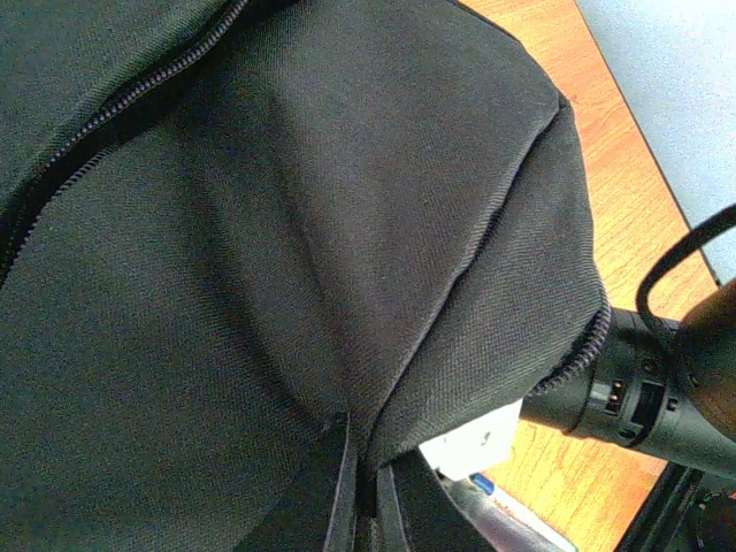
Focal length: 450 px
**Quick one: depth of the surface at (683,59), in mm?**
523 mm.

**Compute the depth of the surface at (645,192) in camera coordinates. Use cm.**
50.2 cm.

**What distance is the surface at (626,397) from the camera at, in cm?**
16.6 cm.

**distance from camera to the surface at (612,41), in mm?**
566 mm.

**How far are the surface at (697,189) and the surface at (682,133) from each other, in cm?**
7.4 cm.

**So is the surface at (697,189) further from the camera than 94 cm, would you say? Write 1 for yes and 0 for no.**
0

